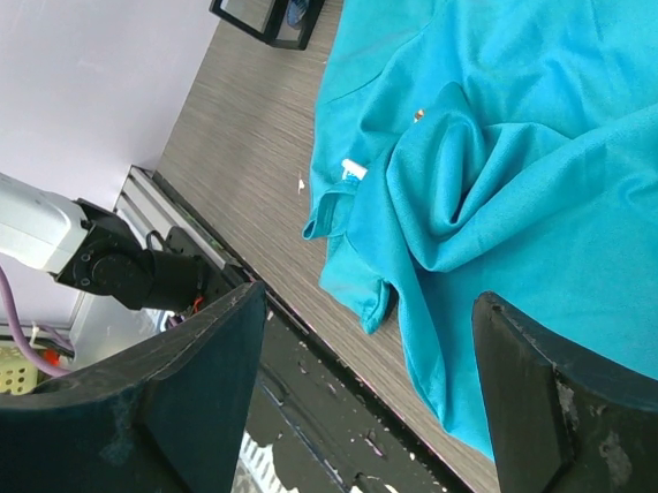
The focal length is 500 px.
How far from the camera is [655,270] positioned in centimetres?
24.8

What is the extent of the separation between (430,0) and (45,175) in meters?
0.580

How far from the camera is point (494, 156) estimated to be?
1.009ft

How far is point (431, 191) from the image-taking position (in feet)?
1.066

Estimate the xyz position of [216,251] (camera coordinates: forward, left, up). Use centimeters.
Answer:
(57.2, 12.5, -0.6)

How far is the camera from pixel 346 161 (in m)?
0.389

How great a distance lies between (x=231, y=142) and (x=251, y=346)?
500mm

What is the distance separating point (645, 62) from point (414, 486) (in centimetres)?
30.5

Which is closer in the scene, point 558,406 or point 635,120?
point 558,406

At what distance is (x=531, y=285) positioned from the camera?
29.9 centimetres

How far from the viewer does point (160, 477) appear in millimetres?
82

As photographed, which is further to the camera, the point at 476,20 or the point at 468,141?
the point at 476,20

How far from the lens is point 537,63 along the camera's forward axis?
0.321m

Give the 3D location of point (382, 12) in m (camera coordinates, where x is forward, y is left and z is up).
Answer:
(0.450, -0.049, 0.215)

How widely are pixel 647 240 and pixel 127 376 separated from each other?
267 millimetres

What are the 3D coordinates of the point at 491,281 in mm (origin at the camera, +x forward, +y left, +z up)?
(318, -107, -23)

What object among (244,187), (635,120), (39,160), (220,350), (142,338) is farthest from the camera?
(39,160)

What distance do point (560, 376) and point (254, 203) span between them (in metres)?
0.485

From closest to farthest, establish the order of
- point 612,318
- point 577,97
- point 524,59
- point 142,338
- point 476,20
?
point 612,318 < point 577,97 < point 524,59 < point 476,20 < point 142,338

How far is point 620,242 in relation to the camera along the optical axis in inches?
10.39

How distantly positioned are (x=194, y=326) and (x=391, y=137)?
314mm

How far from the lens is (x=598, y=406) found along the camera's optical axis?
0.062m

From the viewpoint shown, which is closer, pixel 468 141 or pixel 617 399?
pixel 617 399
